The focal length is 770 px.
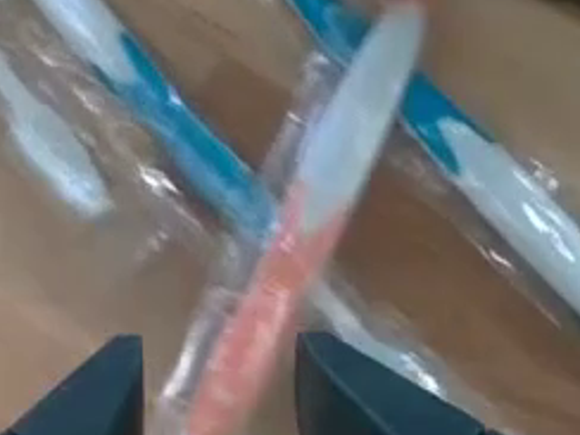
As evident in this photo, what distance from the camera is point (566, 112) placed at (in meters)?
0.192

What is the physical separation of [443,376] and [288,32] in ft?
0.289

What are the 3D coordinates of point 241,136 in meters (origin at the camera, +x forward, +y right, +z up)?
(0.185, -0.012, 0.019)

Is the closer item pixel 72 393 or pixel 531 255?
pixel 72 393

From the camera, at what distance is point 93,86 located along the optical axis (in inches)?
7.14

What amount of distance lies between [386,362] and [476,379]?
0.065 feet

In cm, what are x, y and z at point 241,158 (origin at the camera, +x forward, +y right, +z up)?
(18.3, -1.2, 1.4)

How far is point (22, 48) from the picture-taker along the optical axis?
0.589ft

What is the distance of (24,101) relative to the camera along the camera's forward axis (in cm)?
17.6

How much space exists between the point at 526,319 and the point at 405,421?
0.109 meters

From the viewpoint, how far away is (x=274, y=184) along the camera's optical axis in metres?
0.181

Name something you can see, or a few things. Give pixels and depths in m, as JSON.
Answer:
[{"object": "orange-handled toothbrush", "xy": [274, 286], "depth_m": 0.167}]

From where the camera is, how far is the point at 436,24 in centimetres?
19.5

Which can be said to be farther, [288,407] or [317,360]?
[288,407]

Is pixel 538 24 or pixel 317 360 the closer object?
pixel 317 360

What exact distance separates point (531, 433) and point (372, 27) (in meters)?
0.098

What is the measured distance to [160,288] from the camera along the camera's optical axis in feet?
0.582

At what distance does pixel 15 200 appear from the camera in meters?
0.180
